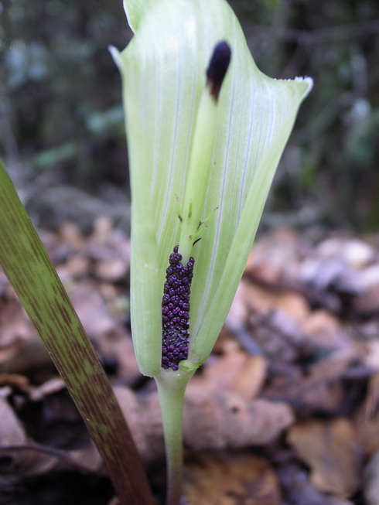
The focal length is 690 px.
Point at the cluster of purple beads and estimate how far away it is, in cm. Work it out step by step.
Location: (175, 312)
Opposite edges: (172, 369), (177, 245)
Span in the image = sqrt((177 - 172)^2 + (369 - 245)^2) = 124 px
True span: about 2.8 cm
Distance from the camera = focal length * true span / span in the image = 690 * 2.8 / 124 = 15.6 cm
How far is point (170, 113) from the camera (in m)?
0.150
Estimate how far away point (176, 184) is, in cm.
15.7
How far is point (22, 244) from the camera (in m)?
0.141
